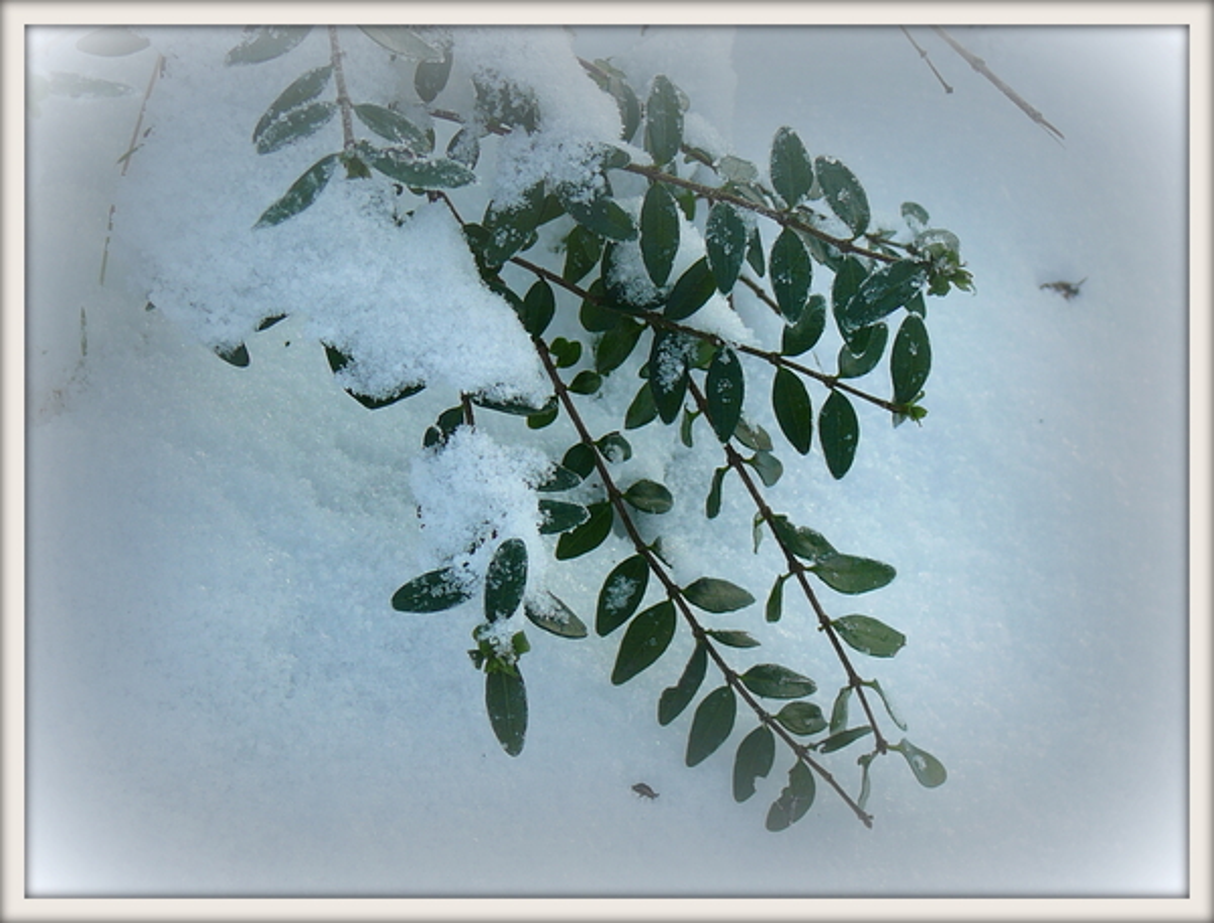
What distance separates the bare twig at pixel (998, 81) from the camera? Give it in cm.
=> 41.2 cm.
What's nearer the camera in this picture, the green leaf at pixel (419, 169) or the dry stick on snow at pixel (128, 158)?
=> Should be the green leaf.
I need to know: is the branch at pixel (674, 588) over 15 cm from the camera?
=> yes
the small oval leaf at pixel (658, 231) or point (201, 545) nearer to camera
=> It's the small oval leaf at pixel (658, 231).
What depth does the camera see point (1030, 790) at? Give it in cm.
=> Approximately 40.6 cm.
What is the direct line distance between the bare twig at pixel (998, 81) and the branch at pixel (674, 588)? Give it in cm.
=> approx 20.6 cm
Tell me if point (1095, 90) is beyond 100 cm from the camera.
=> no
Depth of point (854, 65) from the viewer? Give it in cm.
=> I'd say 47.3 cm.
